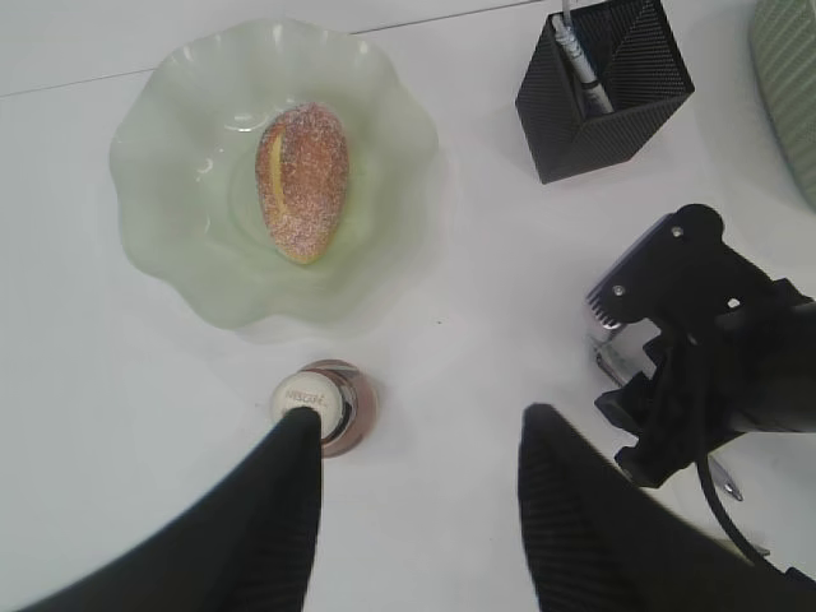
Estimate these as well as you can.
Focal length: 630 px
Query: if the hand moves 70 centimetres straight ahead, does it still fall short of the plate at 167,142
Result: no
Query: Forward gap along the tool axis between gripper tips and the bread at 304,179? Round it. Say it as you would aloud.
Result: thirty-one centimetres
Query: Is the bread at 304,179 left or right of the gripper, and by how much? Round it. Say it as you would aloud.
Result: seven centimetres to the left
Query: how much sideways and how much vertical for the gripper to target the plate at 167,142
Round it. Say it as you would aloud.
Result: eighteen centimetres to the left and one centimetre up
